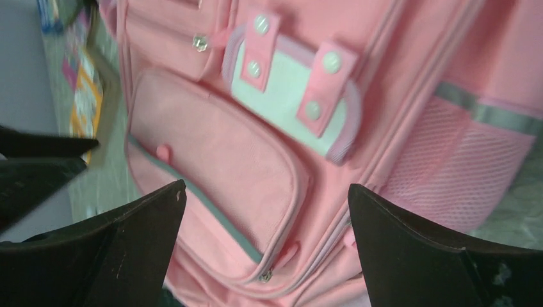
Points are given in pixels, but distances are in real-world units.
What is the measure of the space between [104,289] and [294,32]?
16.7 cm

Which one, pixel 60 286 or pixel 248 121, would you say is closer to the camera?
pixel 60 286

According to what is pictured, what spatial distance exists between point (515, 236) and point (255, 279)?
194 millimetres

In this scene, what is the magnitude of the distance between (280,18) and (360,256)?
149mm

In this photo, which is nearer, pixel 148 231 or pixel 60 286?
pixel 60 286

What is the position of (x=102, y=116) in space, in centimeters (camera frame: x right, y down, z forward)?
(-30.9, -6.4, 49.0)

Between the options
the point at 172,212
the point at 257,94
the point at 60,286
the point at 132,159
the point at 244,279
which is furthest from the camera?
the point at 132,159

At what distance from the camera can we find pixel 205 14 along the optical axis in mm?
218

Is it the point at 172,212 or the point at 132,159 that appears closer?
the point at 172,212

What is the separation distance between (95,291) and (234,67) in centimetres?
17.0

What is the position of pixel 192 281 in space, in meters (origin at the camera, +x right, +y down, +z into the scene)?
(-0.090, 0.139, 0.296)

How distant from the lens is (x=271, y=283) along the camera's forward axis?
251 millimetres

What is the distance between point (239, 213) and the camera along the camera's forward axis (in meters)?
0.241

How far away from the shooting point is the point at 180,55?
0.241m

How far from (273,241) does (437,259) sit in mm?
170

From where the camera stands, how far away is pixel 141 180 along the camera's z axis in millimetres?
315

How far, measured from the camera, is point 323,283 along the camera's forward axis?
23.3cm

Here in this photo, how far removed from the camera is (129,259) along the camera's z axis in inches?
3.64

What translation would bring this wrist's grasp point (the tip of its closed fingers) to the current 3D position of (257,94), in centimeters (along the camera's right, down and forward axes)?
(-0.8, -6.1, 5.2)

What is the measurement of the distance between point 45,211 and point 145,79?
0.666 metres

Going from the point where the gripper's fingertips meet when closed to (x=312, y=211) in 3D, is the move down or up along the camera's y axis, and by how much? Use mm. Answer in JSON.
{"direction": "down", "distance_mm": 27}

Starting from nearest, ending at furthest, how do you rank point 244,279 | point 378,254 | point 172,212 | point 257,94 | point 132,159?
1. point 378,254
2. point 172,212
3. point 257,94
4. point 244,279
5. point 132,159

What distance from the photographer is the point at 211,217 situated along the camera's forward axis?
26.3 cm

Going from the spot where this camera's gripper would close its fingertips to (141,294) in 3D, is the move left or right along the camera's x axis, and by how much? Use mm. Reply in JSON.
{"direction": "left", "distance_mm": 43}

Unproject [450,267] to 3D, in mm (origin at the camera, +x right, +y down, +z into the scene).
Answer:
(38, 25, 60)

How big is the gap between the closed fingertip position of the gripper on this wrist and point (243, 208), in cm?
9.6

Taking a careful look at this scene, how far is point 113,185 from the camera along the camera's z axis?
0.535 metres
